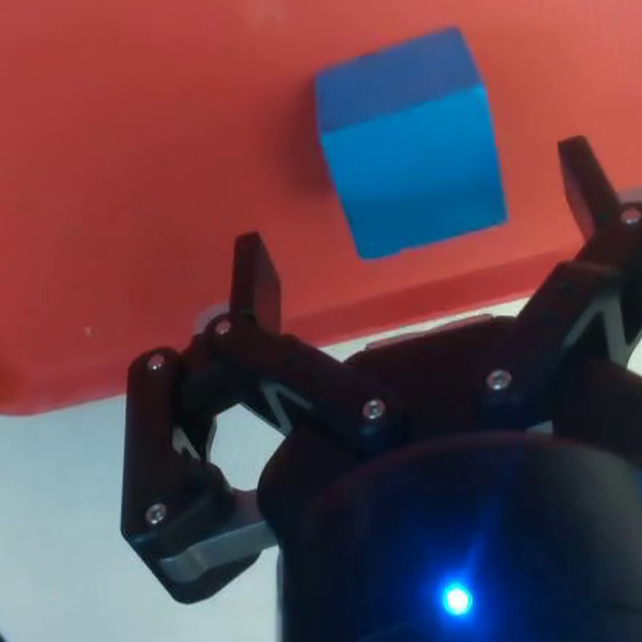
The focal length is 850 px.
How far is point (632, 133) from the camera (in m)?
0.309
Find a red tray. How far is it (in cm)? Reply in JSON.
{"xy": [64, 135], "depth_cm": 30.7}
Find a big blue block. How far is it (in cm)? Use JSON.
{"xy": [404, 113], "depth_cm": 23.8}
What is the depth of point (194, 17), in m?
0.277
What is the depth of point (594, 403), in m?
0.136
